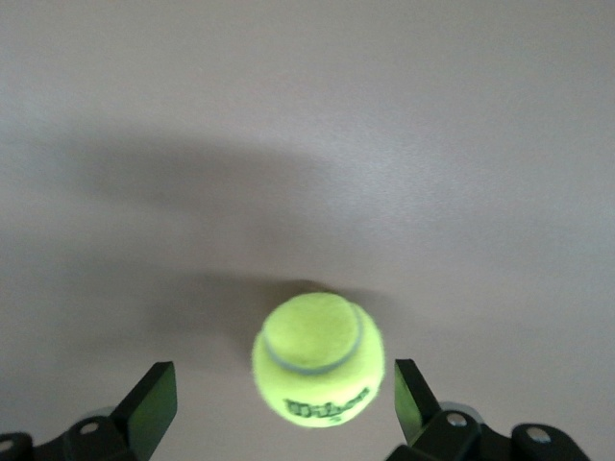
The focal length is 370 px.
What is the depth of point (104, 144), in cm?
20.0
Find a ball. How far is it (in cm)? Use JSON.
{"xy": [319, 350], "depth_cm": 17.0}
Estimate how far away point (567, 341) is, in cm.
23.7
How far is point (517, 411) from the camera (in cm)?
24.2
